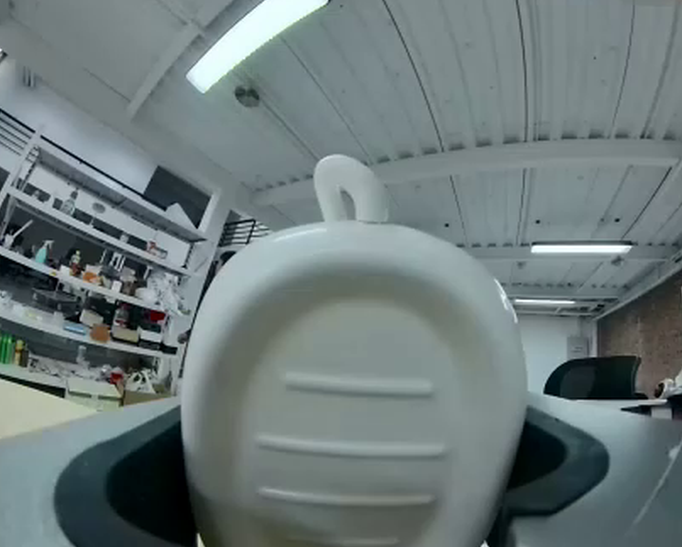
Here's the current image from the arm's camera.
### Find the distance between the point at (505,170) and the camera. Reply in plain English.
From the lens, the point at (505,170) is about 1826 millimetres away.

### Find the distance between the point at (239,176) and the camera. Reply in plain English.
From the lens, the point at (239,176) is about 3037 millimetres away.

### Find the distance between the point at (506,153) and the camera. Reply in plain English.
From the lens, the point at (506,153) is about 1716 millimetres away.

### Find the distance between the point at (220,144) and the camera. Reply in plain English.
From the lens, the point at (220,144) is about 2464 millimetres away.

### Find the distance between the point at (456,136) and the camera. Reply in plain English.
From the lens, the point at (456,136) is about 1823 millimetres away.

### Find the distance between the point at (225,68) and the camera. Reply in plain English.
From the lens, the point at (225,68) is about 1242 millimetres away.

